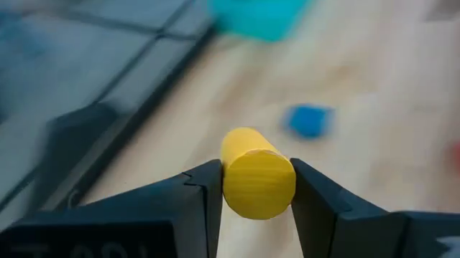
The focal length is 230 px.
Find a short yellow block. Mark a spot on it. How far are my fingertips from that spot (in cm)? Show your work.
Where the fingertips would meet: at (253, 172), depth: about 11.0 cm
Short yellow block: at (255, 174), depth: about 8.8 cm
Ahead = object depth - fingertip depth = 8.8 - 11.0 = -2.2 cm
Right of the fingertips: about -0.1 cm
Down from the fingertips: about -0.3 cm
Total distance = sqrt(ahead^2 + right^2 + down^2) = sqrt((-2.2)^2 + (-0.1)^2 + (-0.3)^2) = 2.2 cm
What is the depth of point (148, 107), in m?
0.323
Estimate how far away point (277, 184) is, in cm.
8.9
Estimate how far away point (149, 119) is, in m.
0.328
